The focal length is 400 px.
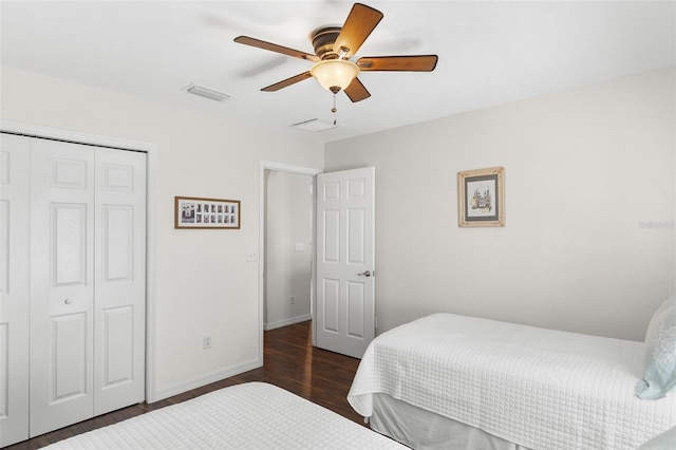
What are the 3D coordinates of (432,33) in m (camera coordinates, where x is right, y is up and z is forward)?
(0.51, 1.04, 2.20)

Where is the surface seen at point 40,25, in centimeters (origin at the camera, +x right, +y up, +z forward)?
(-156, 105, 212)

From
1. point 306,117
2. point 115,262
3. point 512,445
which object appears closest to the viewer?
point 512,445

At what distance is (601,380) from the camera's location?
1958 millimetres

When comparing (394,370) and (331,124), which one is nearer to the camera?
(394,370)

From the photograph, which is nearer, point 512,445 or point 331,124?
point 512,445

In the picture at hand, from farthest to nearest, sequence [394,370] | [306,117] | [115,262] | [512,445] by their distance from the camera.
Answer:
[306,117] → [115,262] → [394,370] → [512,445]

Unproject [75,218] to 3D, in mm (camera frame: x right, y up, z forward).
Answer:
(-1914, 50, 2951)

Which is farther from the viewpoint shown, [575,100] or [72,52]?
[575,100]

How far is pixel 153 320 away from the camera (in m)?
3.33

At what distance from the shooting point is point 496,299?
346cm

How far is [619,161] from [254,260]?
320 cm

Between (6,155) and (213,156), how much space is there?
1520 mm

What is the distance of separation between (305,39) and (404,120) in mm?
1868

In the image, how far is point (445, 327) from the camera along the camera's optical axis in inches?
117

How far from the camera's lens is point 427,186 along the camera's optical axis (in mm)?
3949

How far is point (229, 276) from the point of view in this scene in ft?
12.8

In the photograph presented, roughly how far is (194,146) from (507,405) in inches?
123

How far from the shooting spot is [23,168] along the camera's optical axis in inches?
107

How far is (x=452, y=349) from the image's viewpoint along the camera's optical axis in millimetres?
2484

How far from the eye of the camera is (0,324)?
2641mm

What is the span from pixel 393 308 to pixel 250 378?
5.11ft

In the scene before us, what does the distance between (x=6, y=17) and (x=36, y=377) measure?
225cm
